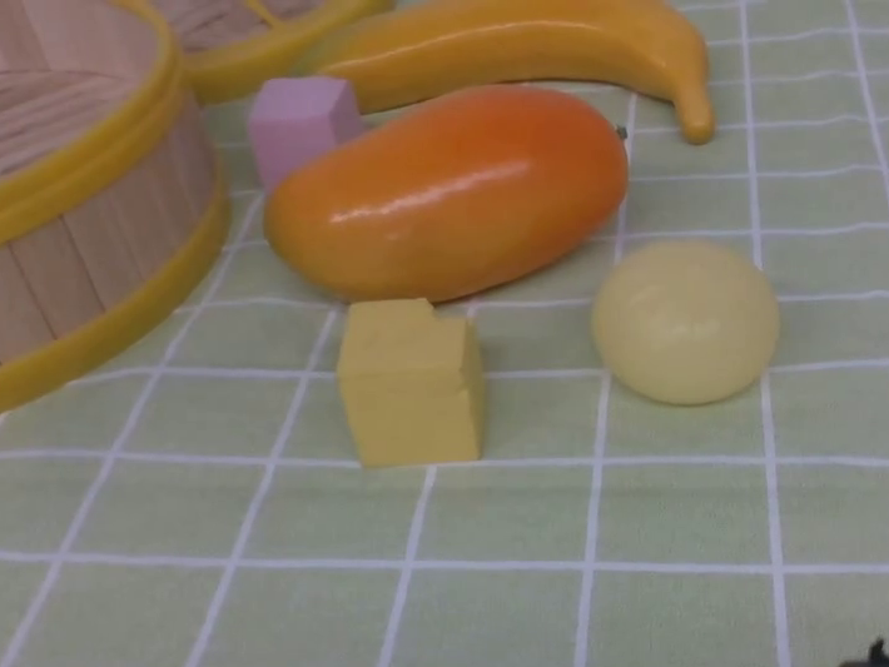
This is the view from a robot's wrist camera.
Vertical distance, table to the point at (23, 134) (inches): 1.3
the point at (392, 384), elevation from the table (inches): 1.2
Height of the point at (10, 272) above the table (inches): 1.8
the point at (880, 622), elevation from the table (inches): 0.0
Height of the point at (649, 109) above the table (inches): 0.0
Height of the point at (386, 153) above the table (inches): 2.0
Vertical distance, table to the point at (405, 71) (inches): 0.7
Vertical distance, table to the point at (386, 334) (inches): 1.4
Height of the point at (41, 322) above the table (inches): 1.0
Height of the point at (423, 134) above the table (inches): 2.1
